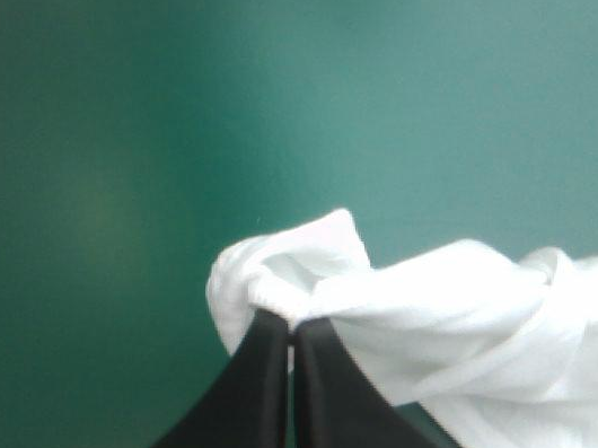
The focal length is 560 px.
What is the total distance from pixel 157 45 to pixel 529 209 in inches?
10.97

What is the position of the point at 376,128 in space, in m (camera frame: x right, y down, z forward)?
(0.049, -0.061, 0.355)

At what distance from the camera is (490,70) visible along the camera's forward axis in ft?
1.16

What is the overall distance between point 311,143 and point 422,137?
2.73 inches

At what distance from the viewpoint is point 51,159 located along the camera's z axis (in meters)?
0.39

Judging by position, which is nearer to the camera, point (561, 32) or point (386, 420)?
point (386, 420)

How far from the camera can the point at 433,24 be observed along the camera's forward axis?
1.222 ft

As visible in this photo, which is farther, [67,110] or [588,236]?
[67,110]

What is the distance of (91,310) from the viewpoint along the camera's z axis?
0.34 meters

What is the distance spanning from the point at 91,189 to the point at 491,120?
26.2cm

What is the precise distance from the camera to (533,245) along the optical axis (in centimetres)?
31.4

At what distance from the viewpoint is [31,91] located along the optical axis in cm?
41.1

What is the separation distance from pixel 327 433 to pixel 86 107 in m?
0.38

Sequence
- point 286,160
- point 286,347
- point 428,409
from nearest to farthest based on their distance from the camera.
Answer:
point 286,347 < point 428,409 < point 286,160

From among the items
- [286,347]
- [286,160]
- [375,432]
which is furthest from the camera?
[286,160]

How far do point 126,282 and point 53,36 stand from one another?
0.21 metres

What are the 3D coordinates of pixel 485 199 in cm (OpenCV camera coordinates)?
(10.9, -1.5, 32.7)

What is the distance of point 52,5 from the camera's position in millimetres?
437

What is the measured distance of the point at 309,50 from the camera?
1.255 ft

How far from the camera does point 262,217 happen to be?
0.35m

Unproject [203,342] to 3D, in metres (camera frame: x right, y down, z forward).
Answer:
(-0.055, 0.069, 0.327)
